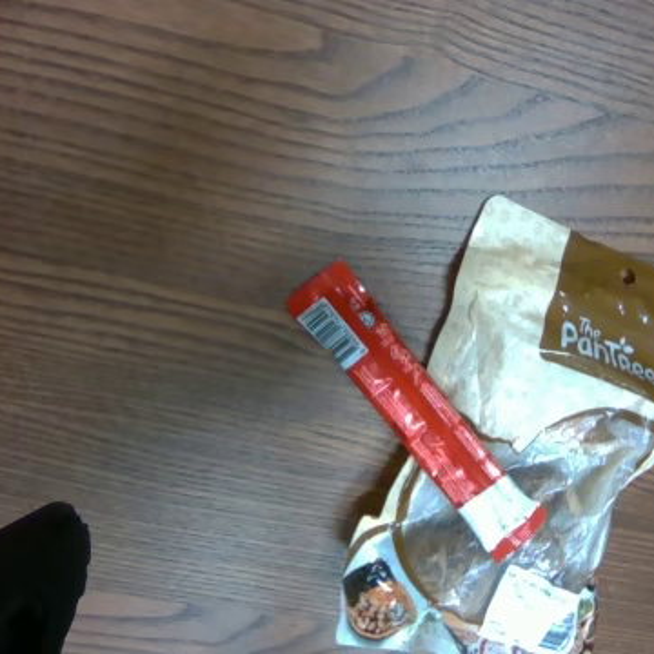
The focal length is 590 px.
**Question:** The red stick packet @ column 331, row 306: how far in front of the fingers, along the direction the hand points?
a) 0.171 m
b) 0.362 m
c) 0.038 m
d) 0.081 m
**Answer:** a

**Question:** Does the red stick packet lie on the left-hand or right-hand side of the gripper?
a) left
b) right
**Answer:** a

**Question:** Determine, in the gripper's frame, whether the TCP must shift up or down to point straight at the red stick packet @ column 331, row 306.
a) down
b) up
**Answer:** a

